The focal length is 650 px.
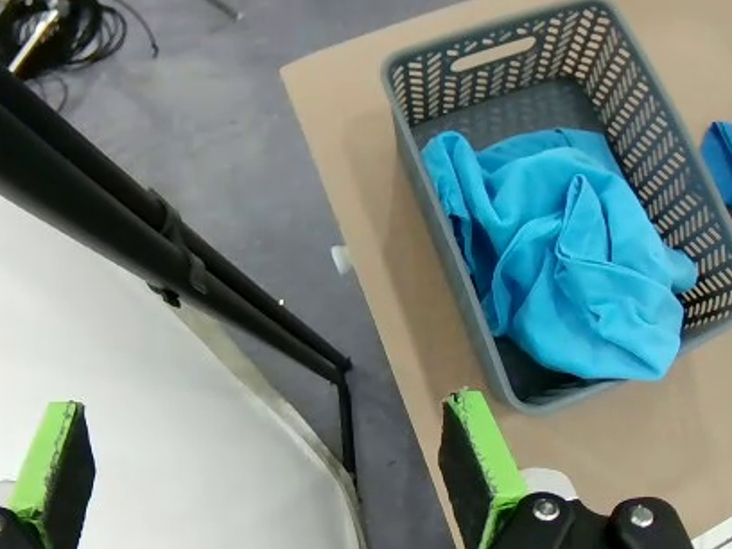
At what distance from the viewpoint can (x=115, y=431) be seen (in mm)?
674

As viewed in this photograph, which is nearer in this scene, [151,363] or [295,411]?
[151,363]

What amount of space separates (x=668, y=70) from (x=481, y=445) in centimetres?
64.6

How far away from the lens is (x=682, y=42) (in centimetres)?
63.9

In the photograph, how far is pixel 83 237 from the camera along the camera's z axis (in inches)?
10.19

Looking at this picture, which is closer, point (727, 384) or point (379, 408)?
point (727, 384)

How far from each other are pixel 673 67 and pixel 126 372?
31.27 inches

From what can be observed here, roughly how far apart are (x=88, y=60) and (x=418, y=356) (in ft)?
5.08

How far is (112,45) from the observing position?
1690 millimetres

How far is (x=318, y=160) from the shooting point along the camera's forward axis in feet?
2.06

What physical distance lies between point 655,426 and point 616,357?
6.46 inches

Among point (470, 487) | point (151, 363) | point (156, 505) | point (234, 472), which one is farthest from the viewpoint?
point (151, 363)

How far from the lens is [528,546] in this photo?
0.312ft

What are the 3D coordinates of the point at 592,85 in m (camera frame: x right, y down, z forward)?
(0.227, -0.182, 0.600)

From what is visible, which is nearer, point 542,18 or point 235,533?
point 542,18

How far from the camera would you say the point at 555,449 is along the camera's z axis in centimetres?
55.8

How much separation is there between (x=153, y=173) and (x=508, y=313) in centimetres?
128.0

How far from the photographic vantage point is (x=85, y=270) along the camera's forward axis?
110.5cm

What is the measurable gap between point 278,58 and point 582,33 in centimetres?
121.6

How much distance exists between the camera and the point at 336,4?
1.67 m

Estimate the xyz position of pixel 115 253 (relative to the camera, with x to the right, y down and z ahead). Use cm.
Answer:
(-11.6, -0.9, 28.9)

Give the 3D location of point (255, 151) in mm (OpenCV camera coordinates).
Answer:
(-272, -305, 1584)

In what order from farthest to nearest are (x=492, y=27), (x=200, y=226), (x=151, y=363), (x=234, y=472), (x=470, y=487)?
(x=200, y=226) > (x=151, y=363) > (x=234, y=472) > (x=492, y=27) > (x=470, y=487)
